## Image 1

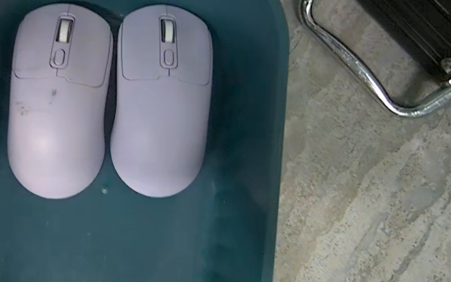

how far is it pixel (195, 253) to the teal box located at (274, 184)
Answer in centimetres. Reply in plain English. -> The actual distance between pixel (195, 253) and the teal box located at (274, 184) is close to 7.6 cm.
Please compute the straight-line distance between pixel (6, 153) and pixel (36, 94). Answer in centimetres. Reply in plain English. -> The real-world distance between pixel (6, 153) and pixel (36, 94) is approximately 5.0 cm.
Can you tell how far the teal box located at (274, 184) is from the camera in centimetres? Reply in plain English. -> The depth at the teal box located at (274, 184) is 20.6 cm.
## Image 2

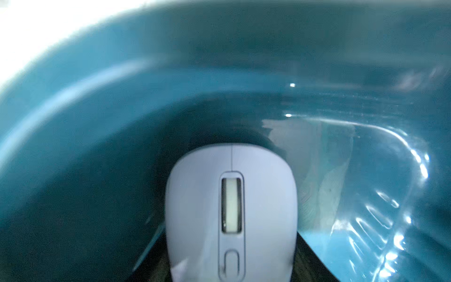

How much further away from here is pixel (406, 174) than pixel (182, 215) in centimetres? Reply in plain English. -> Depth-wise, pixel (406, 174) exceeds pixel (182, 215) by 2.3 cm.
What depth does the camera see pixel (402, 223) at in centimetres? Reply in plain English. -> Measured from the camera, pixel (402, 223) is 9.8 cm away.
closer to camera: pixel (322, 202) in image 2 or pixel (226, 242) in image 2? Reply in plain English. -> Checking pixel (322, 202) in image 2 against pixel (226, 242) in image 2, the one with less depth is pixel (226, 242) in image 2.
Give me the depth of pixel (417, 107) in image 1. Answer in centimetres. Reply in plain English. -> Pixel (417, 107) in image 1 has a depth from the camera of 30.3 cm.
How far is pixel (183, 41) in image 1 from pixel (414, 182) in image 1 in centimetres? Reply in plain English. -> Going straight from pixel (183, 41) in image 1 to pixel (414, 182) in image 1 covers 18.5 cm.
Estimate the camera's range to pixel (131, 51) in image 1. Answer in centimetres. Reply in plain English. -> Pixel (131, 51) in image 1 sits 22.6 cm from the camera.
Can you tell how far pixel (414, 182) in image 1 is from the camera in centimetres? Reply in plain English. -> Relative to the camera, pixel (414, 182) in image 1 sits at a depth of 31.1 cm.
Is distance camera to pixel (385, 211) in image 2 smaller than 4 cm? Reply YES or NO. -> NO
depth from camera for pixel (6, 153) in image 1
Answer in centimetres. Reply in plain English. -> Measured from the camera, pixel (6, 153) in image 1 is 21.3 cm away.
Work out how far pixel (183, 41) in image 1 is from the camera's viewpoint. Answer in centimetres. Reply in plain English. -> The picture puts pixel (183, 41) in image 1 at a depth of 23.6 cm.
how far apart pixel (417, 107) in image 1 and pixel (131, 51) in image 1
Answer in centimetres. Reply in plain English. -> From pixel (417, 107) in image 1 to pixel (131, 51) in image 1 it is 19.2 cm.
